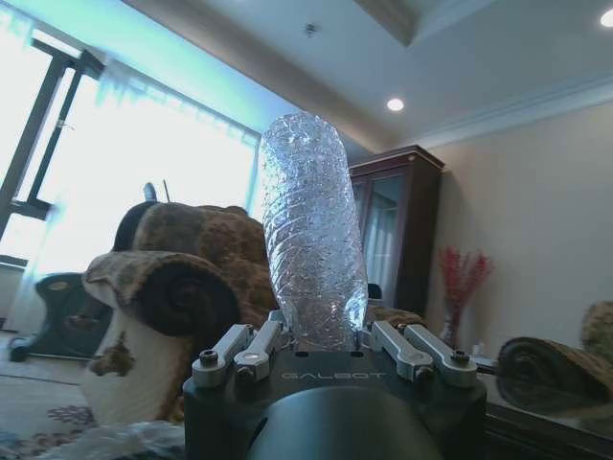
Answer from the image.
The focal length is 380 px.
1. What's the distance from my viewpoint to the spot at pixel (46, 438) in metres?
1.23
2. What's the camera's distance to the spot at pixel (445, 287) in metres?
2.70
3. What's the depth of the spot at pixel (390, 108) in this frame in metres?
3.36
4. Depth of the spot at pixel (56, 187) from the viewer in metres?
2.91
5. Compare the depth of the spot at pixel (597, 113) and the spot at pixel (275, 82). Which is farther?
spot at pixel (275, 82)
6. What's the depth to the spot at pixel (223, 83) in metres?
3.18
